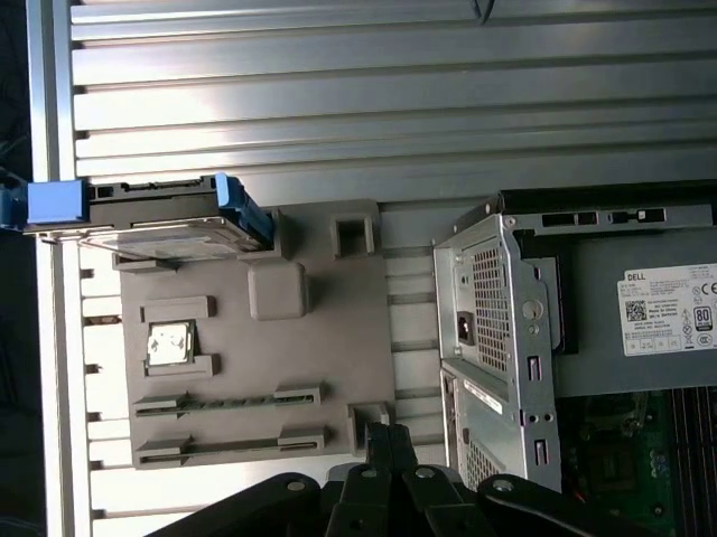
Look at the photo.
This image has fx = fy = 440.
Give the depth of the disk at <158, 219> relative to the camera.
about 21.8 cm
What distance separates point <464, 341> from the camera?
about 33.5 cm
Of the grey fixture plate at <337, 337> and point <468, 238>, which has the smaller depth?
point <468, 238>
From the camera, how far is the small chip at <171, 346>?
about 35.2 cm
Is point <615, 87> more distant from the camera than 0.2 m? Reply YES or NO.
YES
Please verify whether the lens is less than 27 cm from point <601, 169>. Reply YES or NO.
NO
